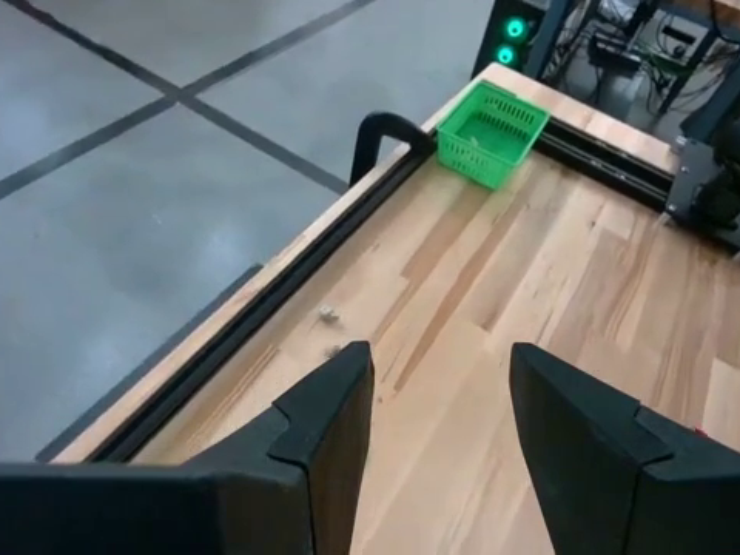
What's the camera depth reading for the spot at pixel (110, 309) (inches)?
55.4 inches

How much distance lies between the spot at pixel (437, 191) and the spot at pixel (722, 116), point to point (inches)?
54.6 inches

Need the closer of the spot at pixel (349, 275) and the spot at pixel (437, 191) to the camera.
the spot at pixel (349, 275)

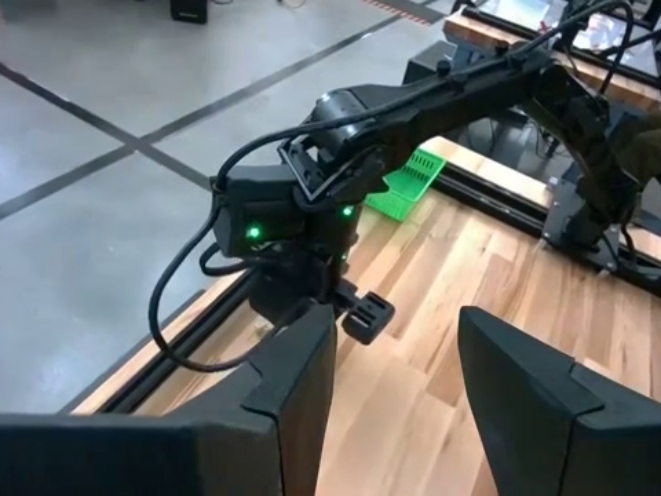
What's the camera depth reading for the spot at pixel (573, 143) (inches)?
17.8 inches

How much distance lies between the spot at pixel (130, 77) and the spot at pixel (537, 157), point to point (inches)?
95.5 inches

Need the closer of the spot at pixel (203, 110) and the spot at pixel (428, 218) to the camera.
the spot at pixel (428, 218)

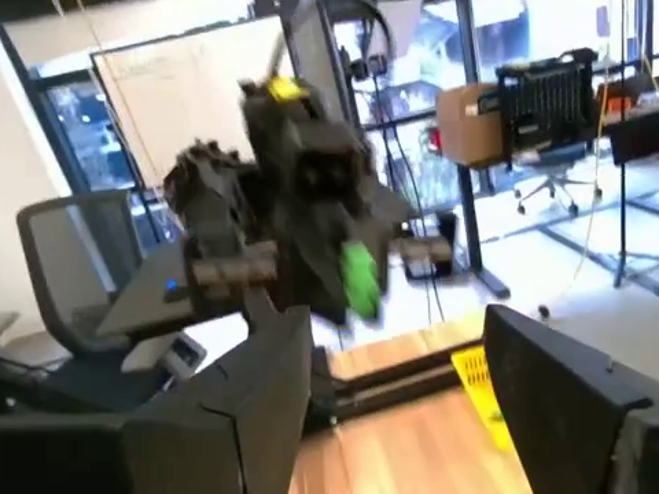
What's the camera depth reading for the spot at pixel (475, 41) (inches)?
134.0 inches

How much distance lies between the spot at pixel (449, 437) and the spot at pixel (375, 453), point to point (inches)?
4.0 inches

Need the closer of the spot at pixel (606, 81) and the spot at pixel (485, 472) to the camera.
the spot at pixel (485, 472)

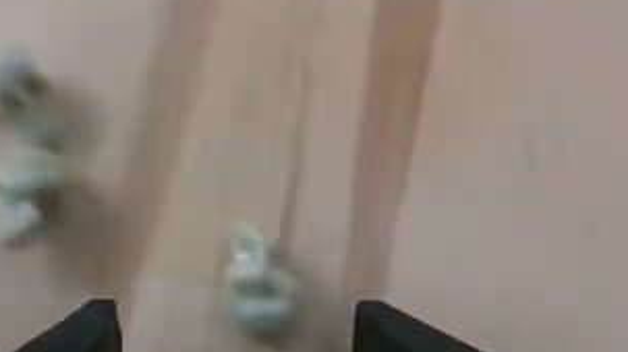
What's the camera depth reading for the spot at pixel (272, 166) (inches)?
5.1 inches

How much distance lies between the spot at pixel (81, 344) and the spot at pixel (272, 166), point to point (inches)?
2.3 inches

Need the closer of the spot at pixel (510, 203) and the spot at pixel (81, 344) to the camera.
the spot at pixel (81, 344)

